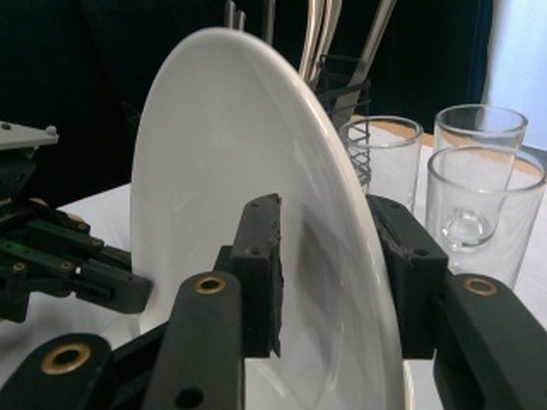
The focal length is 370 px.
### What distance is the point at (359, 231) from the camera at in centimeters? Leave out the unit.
7.9

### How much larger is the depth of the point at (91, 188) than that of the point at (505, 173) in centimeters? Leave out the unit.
92.6

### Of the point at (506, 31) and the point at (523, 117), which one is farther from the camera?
point at (506, 31)

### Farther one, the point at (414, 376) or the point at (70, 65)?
point at (70, 65)

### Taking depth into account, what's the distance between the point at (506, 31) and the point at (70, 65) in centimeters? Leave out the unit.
171.7

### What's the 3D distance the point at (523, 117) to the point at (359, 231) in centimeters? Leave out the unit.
25.7

